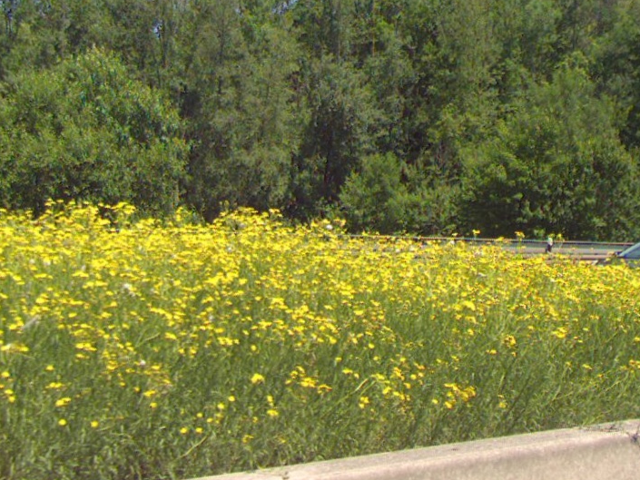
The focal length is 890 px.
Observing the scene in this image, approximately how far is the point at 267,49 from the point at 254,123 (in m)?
4.35

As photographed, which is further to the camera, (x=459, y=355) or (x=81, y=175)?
(x=81, y=175)

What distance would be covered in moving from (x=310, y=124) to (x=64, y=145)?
28.9 meters

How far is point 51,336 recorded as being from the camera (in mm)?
2454

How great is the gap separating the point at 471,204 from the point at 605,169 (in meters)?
7.49

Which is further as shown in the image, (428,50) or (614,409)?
(428,50)

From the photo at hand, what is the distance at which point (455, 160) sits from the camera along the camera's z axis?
2141 inches

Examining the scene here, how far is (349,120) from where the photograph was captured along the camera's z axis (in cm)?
4956

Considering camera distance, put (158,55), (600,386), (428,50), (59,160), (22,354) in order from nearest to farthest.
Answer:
(22,354)
(600,386)
(59,160)
(428,50)
(158,55)

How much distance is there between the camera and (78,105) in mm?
24570

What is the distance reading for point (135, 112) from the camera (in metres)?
25.9

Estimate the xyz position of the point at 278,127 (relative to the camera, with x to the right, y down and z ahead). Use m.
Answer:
(-2.81, -7.02, 58.35)

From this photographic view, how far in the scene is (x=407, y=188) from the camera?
49.2m

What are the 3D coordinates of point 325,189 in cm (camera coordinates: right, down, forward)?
(19, -278, 5132)

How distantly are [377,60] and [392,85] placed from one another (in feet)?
6.43

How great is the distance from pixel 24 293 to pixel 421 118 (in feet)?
182

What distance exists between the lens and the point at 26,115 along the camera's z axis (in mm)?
24967

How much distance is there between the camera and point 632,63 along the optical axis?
63.9 m

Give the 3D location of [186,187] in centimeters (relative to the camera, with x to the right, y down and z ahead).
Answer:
(-798, -297, 5236)

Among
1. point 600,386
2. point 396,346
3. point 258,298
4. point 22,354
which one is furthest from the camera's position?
point 600,386

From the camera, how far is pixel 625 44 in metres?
67.9

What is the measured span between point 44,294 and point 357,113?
4825cm

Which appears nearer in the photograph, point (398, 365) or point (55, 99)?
point (398, 365)
